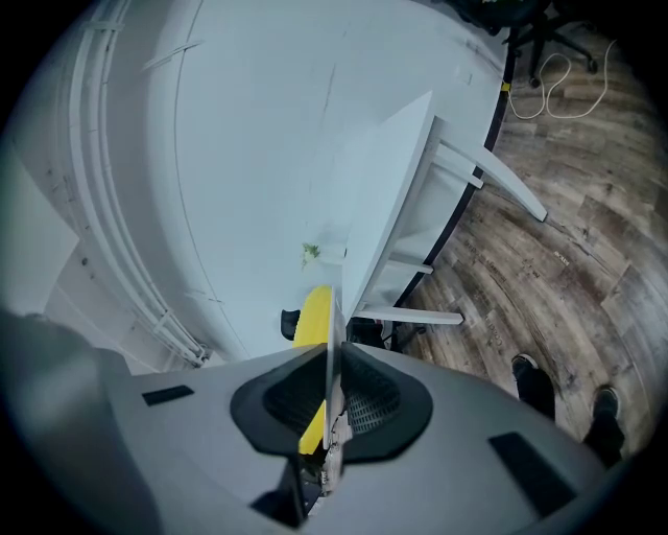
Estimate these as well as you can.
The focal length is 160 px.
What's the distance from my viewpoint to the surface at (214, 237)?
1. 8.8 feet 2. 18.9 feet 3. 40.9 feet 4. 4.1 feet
4
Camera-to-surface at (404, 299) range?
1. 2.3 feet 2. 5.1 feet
2
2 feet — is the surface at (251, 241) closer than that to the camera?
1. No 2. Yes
1
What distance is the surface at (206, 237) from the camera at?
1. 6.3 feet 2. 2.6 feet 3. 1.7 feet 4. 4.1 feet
4
